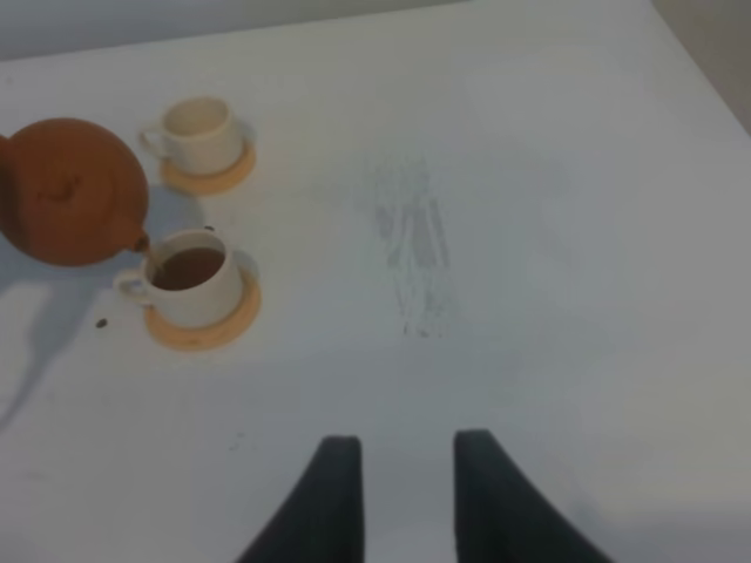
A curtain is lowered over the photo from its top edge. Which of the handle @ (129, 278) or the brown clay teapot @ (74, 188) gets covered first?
the brown clay teapot

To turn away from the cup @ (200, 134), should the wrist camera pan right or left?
right

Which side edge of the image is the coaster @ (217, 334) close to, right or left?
left

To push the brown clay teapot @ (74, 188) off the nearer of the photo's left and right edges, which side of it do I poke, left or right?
right

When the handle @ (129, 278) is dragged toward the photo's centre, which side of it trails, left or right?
left

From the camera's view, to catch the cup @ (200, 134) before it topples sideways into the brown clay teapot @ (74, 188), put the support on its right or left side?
left

